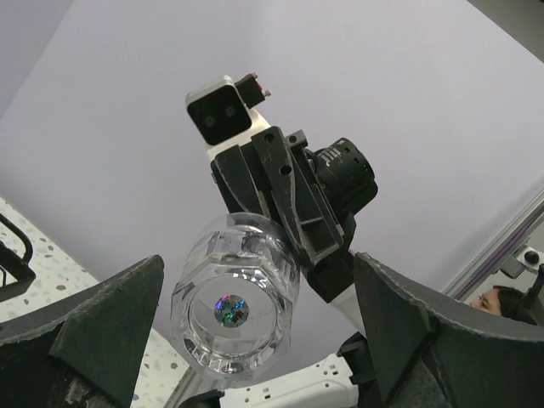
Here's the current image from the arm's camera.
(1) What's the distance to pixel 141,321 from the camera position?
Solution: Approximately 12.2 centimetres.
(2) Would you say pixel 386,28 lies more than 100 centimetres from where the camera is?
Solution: No.
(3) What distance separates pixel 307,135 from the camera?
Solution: Approximately 68.3 centimetres.
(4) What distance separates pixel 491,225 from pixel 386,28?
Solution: Approximately 43.8 centimetres.
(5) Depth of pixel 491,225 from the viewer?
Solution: Approximately 64.9 centimetres.
